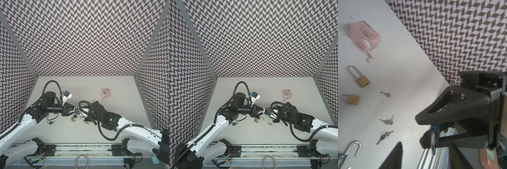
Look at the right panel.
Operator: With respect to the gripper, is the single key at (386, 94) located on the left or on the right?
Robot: left
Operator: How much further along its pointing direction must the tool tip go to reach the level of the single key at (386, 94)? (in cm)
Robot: around 24.4 cm
